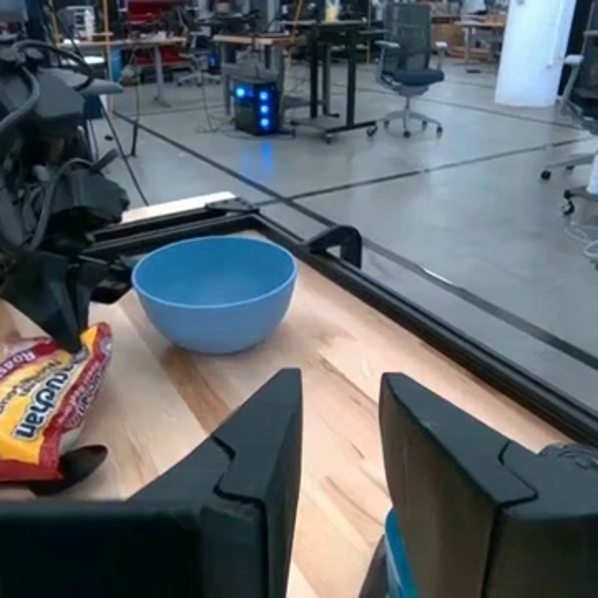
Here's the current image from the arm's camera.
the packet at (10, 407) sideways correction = Left: 7.9 inches
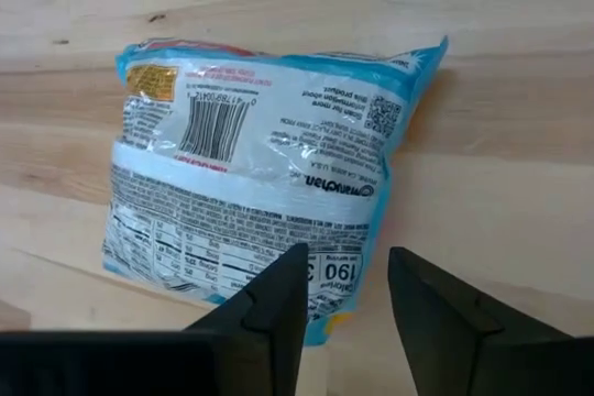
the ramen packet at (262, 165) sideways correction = Left: 1.1 inches
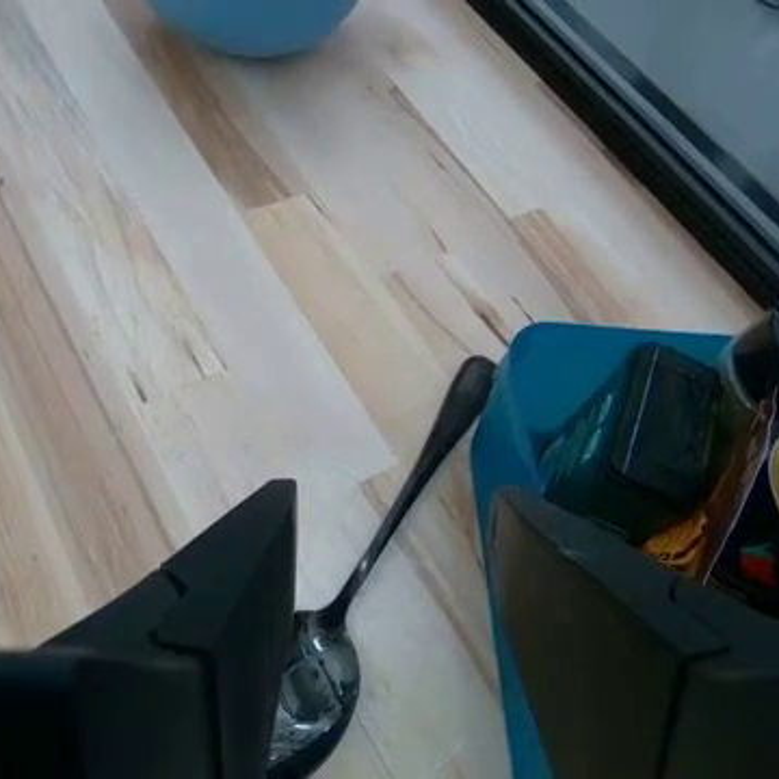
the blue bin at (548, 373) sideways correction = Right: 2.9 inches
